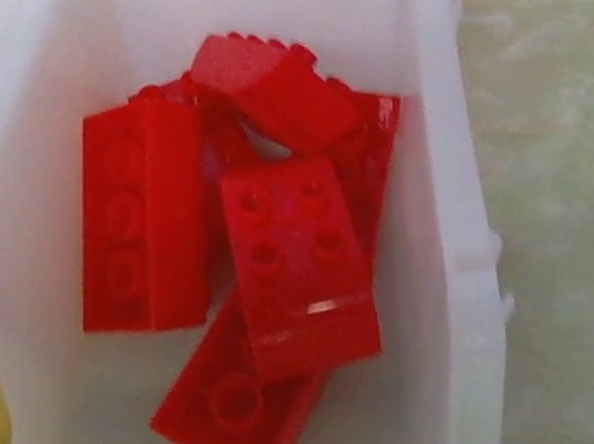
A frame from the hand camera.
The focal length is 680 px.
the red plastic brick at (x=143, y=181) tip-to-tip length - 6 cm
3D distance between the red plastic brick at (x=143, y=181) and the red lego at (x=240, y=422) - 7 cm
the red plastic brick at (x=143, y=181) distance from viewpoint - 19 cm
